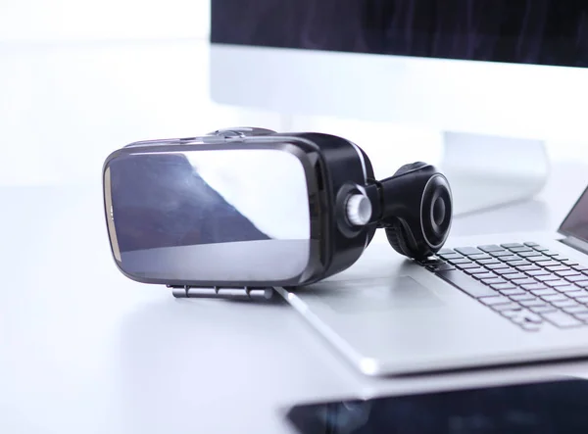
Prompt: At what distance from the camera does the monitor stand near column 492, row 169 appear? Measure in cm.
Response: 149.7 cm or so.

Prompt: From the image, estimate how long the laptop trackpad near column 372, row 295 really is. Measure in cm.
Response: Best guess, 10.5 cm.

Prompt: How far back from the lens is the laptop trackpad near column 372, row 295? Measure in cm.
Response: The camera is 83.7 cm from the laptop trackpad near column 372, row 295.

Prompt: The length of the virtual reality headset near column 262, row 210 is what? Measure in cm.
Response: Roughly 25.4 cm at its longest.

Prompt: How far are the monitor stand near column 492, row 169 and the virtual reality headset near column 262, row 210 from each other? Measure in cm.
Response: Roughly 70.9 cm.

